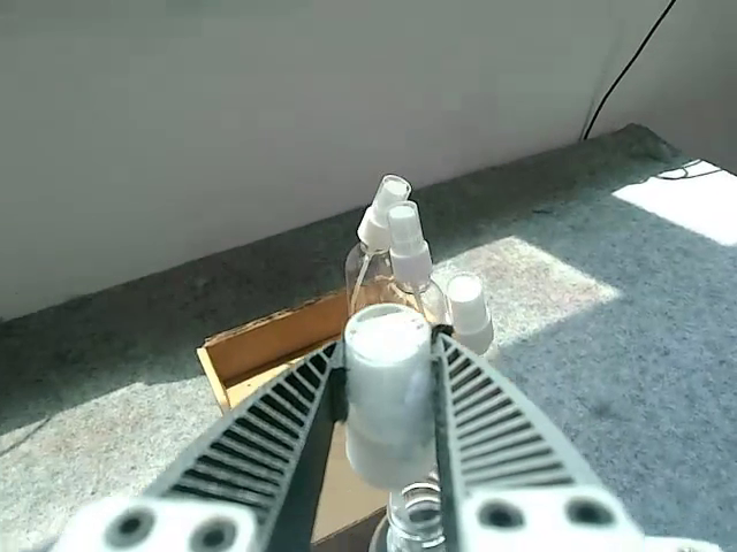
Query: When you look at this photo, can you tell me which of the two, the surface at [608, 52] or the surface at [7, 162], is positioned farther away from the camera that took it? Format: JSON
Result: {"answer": "surface at [608, 52]"}
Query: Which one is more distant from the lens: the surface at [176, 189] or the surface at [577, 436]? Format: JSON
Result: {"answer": "surface at [176, 189]"}
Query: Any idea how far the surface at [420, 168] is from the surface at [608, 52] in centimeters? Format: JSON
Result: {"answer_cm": 25.3}
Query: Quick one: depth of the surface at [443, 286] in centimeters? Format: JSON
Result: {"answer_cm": 44.3}
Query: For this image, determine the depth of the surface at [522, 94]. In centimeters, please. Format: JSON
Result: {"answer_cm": 55.3}
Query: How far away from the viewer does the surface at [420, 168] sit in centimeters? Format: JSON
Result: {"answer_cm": 54.3}
